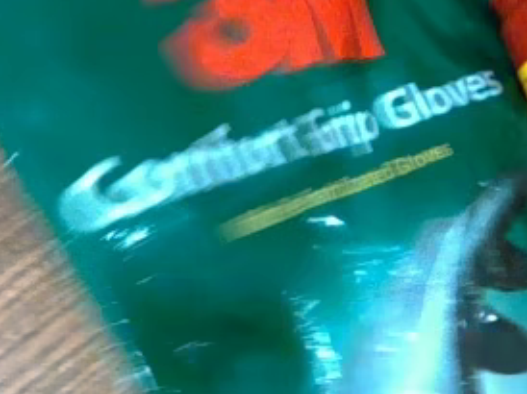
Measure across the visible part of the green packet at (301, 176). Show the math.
Physical size ≈ 12.6 cm
Edges: (74, 264), (519, 93)
Size in the image = √((519 - 74)² + (264 - 93)²) = 477 px
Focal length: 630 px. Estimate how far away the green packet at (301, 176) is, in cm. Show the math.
Distance = focal length × physical size / size in the image = 630 × 12.6 / 477 = 16.6 cm
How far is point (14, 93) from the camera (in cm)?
14.7
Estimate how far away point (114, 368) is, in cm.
15.2
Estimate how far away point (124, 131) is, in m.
0.15
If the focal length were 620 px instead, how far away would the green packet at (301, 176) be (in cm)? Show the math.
Distance = focal length × physical size / size in the image = 620 × 12.6 / 477 = 16.4 cm
